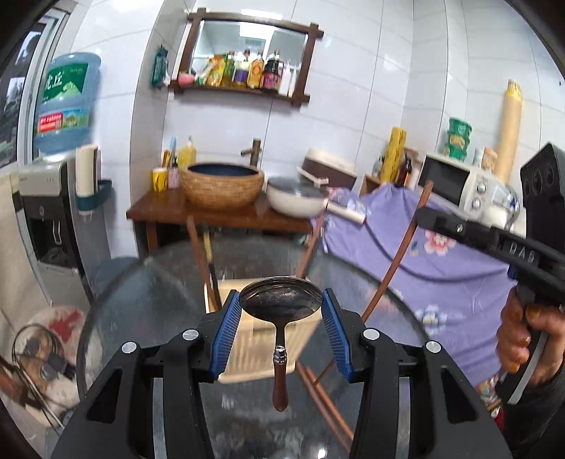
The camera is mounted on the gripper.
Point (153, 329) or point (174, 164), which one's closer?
point (153, 329)

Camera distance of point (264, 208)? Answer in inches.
39.0

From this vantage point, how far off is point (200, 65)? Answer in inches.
33.7

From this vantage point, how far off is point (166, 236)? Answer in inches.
36.1

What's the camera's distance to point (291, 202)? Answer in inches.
34.4

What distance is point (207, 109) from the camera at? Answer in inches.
39.0

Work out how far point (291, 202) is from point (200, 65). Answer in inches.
37.4

